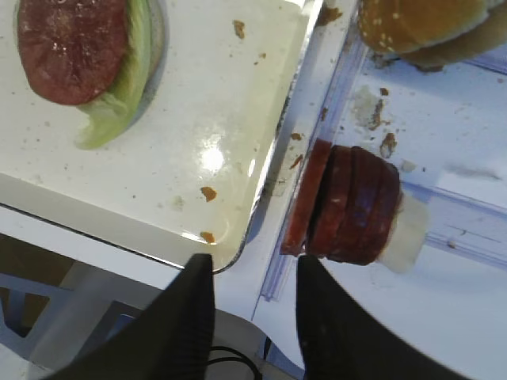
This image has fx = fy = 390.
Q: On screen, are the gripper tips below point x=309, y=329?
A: no
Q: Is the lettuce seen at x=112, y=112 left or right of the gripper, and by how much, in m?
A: 0.083 m left
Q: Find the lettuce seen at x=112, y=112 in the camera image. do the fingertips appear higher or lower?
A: lower
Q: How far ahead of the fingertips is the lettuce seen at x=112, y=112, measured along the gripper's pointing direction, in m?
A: roughly 0.123 m
